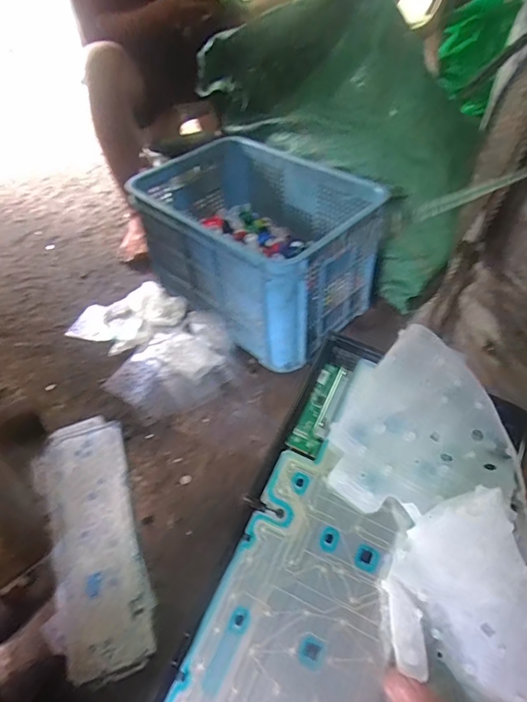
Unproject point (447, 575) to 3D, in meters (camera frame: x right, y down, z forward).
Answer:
(0.093, 0.114, 0.228)

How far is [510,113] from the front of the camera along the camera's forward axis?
21.75 inches

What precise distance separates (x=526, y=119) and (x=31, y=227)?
52.57 inches

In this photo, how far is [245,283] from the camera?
88.2 centimetres

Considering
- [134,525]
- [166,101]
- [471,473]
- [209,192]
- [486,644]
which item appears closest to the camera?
[486,644]

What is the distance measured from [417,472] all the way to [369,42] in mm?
1065

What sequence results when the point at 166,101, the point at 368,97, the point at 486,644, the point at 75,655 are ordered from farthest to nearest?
the point at 166,101 → the point at 368,97 → the point at 75,655 → the point at 486,644

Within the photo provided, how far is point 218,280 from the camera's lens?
37.77 inches

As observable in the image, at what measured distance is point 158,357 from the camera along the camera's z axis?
1.04m

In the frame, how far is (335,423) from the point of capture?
287 millimetres

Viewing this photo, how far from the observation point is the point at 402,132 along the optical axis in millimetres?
1021

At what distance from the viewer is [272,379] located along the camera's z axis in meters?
1.03

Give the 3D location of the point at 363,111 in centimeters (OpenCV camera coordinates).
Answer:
(22.0, -52.8, 99.1)

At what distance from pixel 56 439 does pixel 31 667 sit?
1.263ft

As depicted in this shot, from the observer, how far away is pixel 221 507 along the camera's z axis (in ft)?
2.69

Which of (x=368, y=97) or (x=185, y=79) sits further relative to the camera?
(x=185, y=79)

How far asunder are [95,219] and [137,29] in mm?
535

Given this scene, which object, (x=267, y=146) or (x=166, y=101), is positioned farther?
(x=166, y=101)

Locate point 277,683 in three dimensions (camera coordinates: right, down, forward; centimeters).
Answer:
(0.7, 17.0, 23.1)

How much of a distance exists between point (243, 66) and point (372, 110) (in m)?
0.32

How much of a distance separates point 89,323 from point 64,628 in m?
0.66

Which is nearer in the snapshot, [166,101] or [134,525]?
[134,525]

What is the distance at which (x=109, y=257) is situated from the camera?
130.0 centimetres
